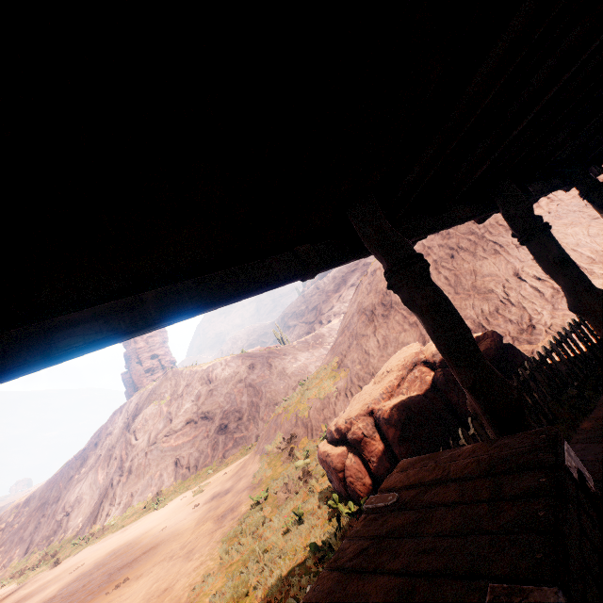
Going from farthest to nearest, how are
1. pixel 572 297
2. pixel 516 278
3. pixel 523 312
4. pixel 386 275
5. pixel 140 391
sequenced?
pixel 140 391
pixel 516 278
pixel 523 312
pixel 572 297
pixel 386 275

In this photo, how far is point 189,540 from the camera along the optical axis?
991 centimetres

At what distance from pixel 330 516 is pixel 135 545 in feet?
42.1

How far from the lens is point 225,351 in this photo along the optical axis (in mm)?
78250

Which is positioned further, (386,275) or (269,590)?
(269,590)

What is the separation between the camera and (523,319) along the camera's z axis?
10.2m

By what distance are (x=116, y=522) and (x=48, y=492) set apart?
101 ft

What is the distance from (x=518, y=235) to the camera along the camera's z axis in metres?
3.77

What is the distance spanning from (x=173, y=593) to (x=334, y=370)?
12.0 meters

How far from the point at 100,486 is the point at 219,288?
46197 mm

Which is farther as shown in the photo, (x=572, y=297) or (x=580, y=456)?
(x=572, y=297)

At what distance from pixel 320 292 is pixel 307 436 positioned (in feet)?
164

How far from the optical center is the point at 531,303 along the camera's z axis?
10.4 m

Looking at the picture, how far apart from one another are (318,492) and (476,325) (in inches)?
325

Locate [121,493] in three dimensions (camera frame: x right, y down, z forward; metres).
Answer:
(-16.69, 17.74, 27.89)

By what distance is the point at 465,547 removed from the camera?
42.9 inches

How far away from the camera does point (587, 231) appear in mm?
10430

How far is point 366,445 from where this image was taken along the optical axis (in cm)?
588

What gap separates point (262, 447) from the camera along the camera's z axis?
1714 centimetres

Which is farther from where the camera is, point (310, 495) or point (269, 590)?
point (310, 495)

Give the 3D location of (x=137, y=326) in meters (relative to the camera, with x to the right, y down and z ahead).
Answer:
(-1.00, 0.15, 1.83)

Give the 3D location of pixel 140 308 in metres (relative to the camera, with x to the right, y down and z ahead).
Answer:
(-1.00, 0.04, 1.88)

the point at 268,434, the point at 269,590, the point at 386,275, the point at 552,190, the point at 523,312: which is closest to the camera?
the point at 386,275
